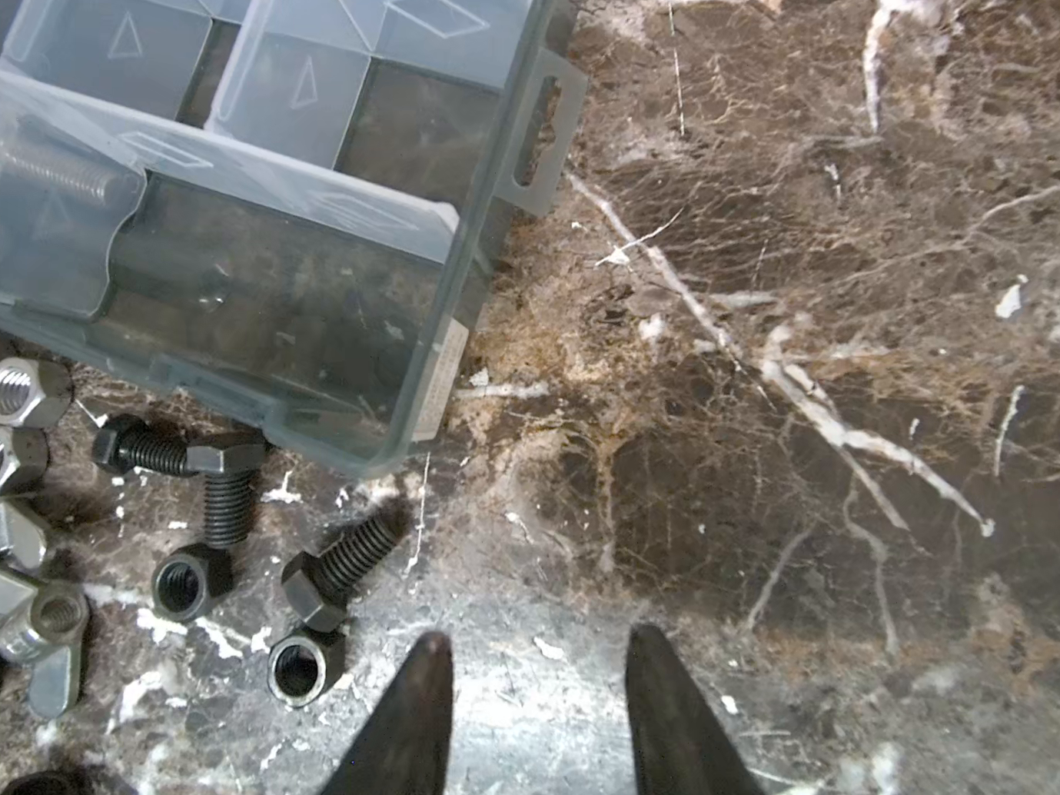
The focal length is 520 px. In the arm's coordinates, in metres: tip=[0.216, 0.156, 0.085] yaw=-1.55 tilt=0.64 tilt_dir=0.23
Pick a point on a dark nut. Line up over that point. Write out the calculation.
Dark nut: at (196, 572)
Going straight down, the gripper lands at: (572, 564)
Error right in the image ≈ -0.124 m
Error up in the image ≈ -0.002 m
Image right, in the arm's axes = (cos(yaw), sin(yaw)) = (cos(-1.55), sin(-1.55)) = (0.021, -1.000)
Image up, in the arm's axes = (-sin(yaw), cos(yaw)) = (1.000, 0.021)
Move = error right × image right + error up × image up = -0.124 × (0.021, -1.000) + (-0.002) × (1.000, 0.021) = (-0.005, 0.124) m
New position = tip + move = (0.216, 0.156) + (-0.005, 0.124) = (0.211, 0.280) m
Length of the move = √((-0.005)² + 0.124²) = 0.124 m
Lined up already (within 0.02 m)? 0.124 ≥ 0.02, so no
